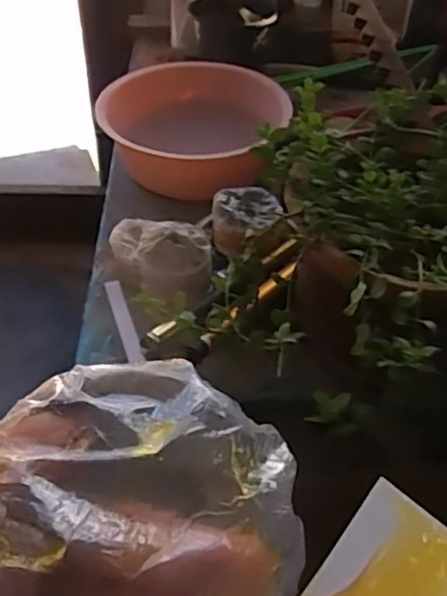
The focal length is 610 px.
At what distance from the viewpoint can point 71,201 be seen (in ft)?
5.615

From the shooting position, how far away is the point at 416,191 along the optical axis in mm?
581

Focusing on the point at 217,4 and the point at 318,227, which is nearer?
the point at 318,227

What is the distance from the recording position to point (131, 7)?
1.293 m

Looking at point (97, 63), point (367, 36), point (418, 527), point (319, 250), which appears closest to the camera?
point (418, 527)

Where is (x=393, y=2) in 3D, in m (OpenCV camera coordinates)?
(0.317, -0.552, 1.128)

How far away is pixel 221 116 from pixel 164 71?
12.0 centimetres

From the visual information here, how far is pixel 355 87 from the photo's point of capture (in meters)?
1.056

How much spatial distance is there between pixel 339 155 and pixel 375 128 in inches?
2.38

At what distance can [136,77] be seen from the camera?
3.386ft

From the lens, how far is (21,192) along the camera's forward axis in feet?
5.715

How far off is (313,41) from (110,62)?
51.7cm

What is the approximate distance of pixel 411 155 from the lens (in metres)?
0.652

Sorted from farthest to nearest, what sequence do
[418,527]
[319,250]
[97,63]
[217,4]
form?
1. [97,63]
2. [217,4]
3. [319,250]
4. [418,527]

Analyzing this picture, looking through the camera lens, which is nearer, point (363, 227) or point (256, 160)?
point (363, 227)

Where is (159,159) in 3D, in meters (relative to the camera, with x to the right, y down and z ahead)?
(-0.088, -0.192, 0.851)

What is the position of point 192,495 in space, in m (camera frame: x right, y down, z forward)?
(-0.007, 0.043, 0.133)

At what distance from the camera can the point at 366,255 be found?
0.526m

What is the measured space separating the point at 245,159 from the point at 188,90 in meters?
0.291

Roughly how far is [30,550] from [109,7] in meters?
1.394

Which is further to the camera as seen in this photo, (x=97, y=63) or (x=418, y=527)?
(x=97, y=63)

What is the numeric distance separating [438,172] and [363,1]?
0.337 m

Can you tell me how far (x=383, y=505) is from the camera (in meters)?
0.130
